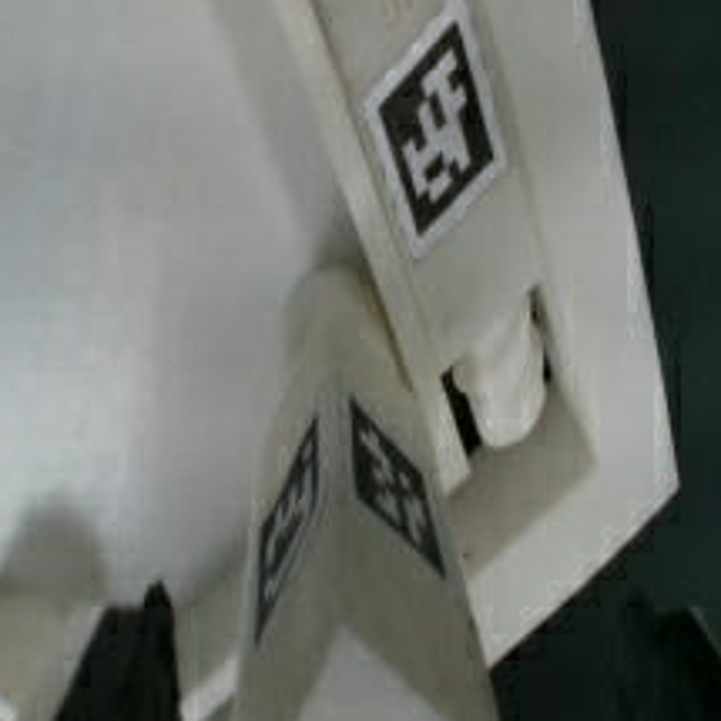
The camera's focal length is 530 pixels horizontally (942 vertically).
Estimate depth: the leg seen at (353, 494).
The camera is 0.088m from the leg seen at (353, 494).
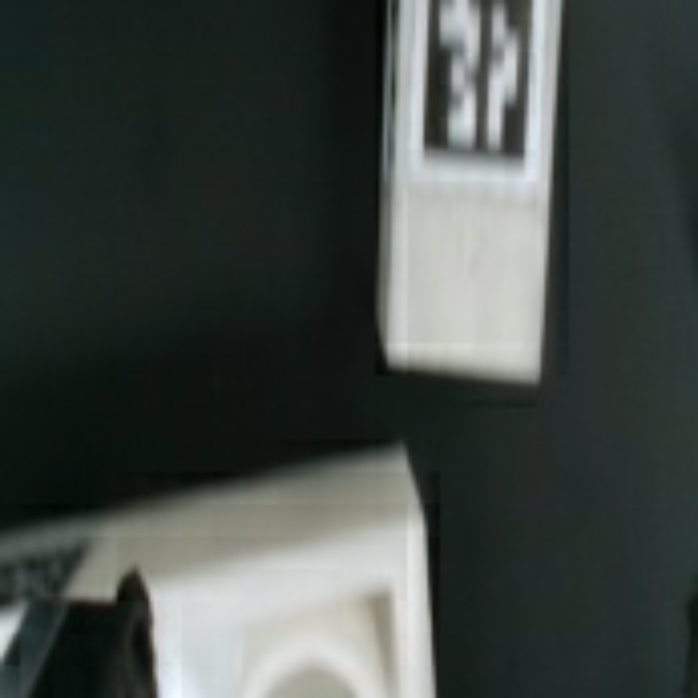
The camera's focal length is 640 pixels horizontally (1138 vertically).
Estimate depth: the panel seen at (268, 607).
The camera is 0.132m from the panel seen at (268, 607).
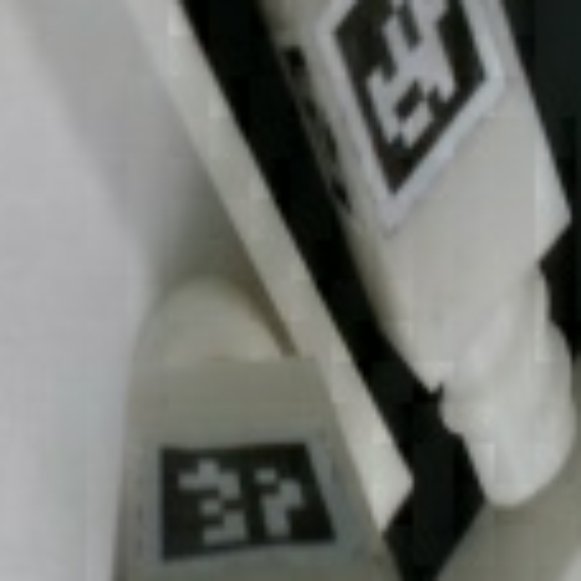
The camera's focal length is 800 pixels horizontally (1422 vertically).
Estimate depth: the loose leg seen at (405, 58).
The camera is 0.141m from the loose leg seen at (405, 58).
